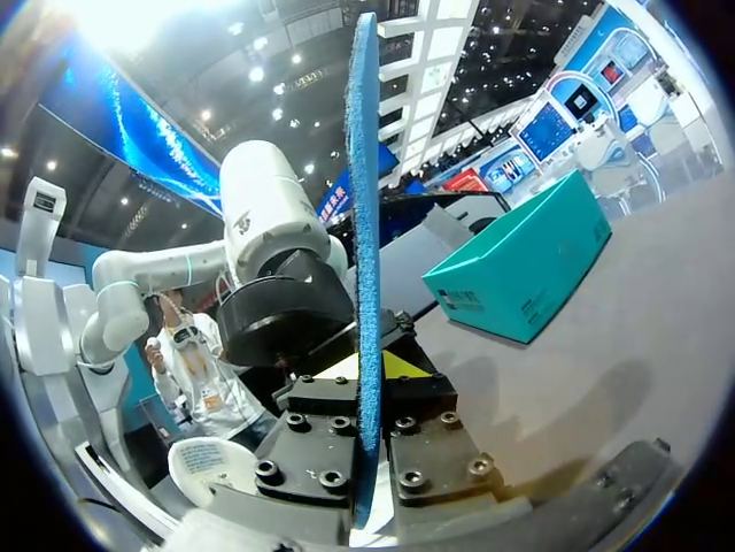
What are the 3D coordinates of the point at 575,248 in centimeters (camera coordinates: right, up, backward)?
(31.8, 2.5, -28.3)

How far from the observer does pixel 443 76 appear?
16.931ft

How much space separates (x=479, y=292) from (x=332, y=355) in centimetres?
25.3

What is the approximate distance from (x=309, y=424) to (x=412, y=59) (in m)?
6.99

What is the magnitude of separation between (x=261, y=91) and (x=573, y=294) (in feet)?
20.08

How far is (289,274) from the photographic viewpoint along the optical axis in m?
0.17

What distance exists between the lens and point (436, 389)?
0.07 m

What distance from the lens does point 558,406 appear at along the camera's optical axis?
0.14 metres

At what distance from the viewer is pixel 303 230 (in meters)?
0.20

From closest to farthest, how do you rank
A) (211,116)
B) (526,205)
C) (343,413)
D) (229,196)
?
(343,413), (229,196), (526,205), (211,116)

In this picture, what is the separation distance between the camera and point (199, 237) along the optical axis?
17.622 ft

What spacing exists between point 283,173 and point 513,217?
1.887ft

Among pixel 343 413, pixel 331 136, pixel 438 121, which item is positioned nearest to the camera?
pixel 343 413

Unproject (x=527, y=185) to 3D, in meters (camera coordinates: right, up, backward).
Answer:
(4.168, 2.136, -5.357)

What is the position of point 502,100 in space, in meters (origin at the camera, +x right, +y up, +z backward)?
(4.279, 5.427, -5.847)

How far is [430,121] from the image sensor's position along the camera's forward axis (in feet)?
20.77

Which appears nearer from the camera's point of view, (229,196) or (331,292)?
(331,292)

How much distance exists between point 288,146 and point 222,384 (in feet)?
19.03

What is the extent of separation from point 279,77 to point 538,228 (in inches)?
236.98

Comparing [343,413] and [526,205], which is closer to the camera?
[343,413]

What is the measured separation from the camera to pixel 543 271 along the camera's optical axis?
10.94 inches

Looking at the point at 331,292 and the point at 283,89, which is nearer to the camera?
the point at 331,292

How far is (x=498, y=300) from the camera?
0.954 feet
